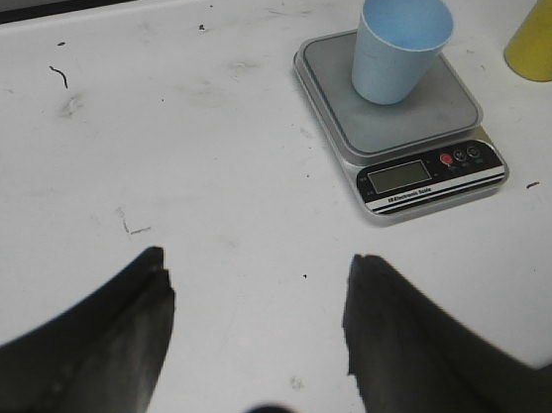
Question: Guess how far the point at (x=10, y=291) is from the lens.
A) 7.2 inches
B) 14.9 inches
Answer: B) 14.9 inches

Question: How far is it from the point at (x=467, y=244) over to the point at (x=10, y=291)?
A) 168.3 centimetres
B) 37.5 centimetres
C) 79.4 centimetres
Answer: B) 37.5 centimetres

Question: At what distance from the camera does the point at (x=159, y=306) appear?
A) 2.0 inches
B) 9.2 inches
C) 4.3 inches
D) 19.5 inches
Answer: C) 4.3 inches

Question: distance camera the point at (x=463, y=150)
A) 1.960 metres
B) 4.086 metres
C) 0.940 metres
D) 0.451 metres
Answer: D) 0.451 metres

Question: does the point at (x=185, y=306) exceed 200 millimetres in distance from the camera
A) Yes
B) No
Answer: A) Yes

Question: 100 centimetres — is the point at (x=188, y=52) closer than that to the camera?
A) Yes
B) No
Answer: A) Yes

